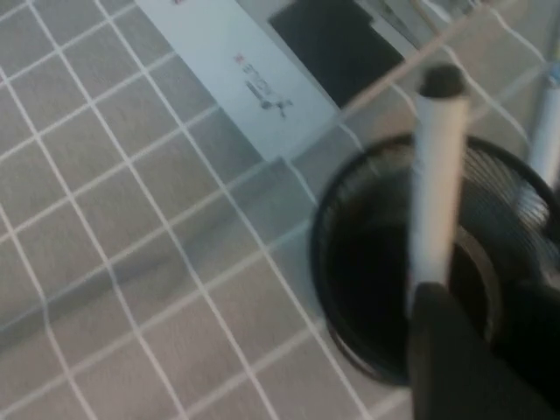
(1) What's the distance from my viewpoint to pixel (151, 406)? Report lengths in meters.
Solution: 0.267
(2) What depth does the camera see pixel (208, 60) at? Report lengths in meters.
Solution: 0.329
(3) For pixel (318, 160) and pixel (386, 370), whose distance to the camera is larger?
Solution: pixel (318, 160)
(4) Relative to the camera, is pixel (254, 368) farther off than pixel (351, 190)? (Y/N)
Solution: Y.
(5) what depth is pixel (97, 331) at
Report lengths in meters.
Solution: 0.282
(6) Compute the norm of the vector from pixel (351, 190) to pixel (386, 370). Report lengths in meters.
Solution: 0.073
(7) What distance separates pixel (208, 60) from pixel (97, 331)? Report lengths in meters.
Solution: 0.173
